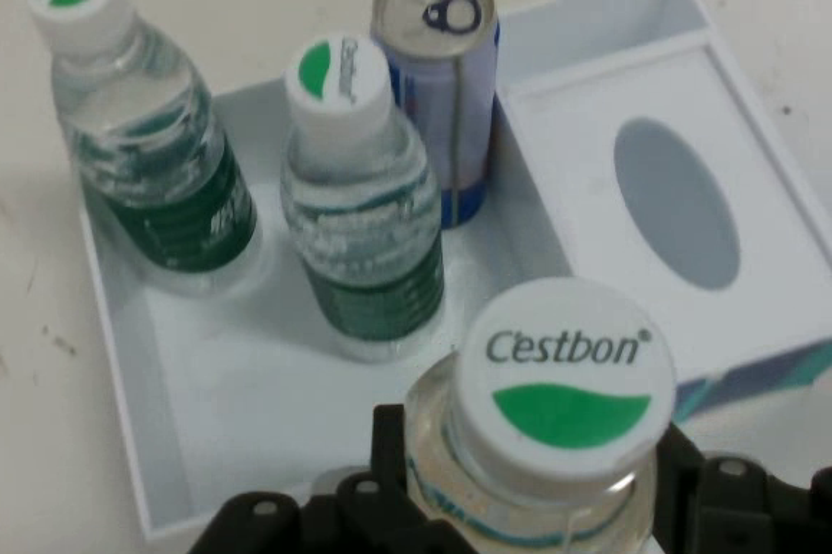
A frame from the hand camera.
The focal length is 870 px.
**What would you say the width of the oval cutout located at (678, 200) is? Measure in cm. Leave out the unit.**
3.9

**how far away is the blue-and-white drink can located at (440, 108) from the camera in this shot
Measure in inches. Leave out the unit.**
14.1

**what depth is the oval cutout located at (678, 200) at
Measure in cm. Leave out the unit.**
36.7

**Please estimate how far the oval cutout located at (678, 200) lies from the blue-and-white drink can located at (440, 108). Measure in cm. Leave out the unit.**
10.8

